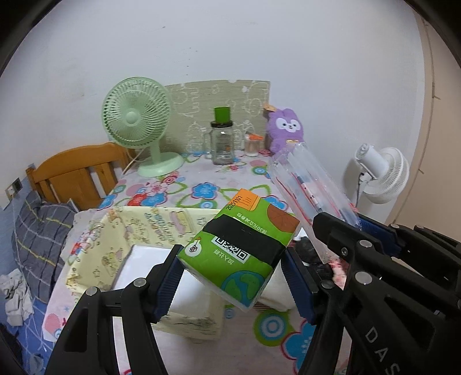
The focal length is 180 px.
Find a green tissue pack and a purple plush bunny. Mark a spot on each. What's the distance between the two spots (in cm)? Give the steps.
Green tissue pack: pixel (234, 255), depth ≈ 9.8 cm
Purple plush bunny: pixel (284, 125), depth ≈ 55.7 cm
Offset in the image plane ≈ 34.4 cm
Depth offset = 55.7 - 9.8 = 45.9 cm
Total distance = √(offset in the image plane² + depth offset²) = √(34.4² + 45.9²) = 57.4 cm
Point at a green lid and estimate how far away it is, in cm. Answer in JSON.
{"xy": [221, 112], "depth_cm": 49.0}
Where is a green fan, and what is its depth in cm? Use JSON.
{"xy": [137, 110], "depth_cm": 36.7}
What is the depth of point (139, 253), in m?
0.283
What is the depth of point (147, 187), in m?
0.484
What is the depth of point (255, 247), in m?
0.103
